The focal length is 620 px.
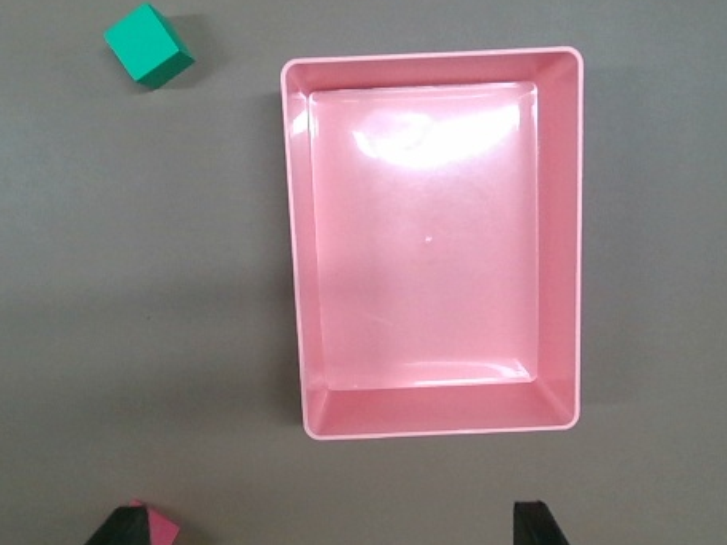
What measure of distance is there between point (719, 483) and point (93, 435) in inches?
26.32

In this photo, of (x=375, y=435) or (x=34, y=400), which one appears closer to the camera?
(x=375, y=435)

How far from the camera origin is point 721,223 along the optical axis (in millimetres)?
604

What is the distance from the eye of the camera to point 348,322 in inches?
24.75

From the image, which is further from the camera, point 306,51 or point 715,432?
point 715,432

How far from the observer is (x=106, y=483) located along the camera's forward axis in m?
0.656

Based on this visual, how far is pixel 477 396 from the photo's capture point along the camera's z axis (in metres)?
0.607

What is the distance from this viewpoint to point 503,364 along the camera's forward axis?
631 millimetres

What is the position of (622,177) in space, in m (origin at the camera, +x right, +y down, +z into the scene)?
(0.253, -0.093, 0.600)

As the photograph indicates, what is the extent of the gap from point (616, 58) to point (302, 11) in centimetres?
30.0

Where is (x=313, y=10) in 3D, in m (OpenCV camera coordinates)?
(-0.047, -0.246, 0.584)

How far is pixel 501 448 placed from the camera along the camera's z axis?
2.107ft

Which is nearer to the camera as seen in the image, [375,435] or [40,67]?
[375,435]

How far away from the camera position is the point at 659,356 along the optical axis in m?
0.624

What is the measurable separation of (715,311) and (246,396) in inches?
19.18

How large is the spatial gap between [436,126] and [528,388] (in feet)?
0.904

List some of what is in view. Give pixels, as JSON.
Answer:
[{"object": "pink tray", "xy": [292, 255]}]

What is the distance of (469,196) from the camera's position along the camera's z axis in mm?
607
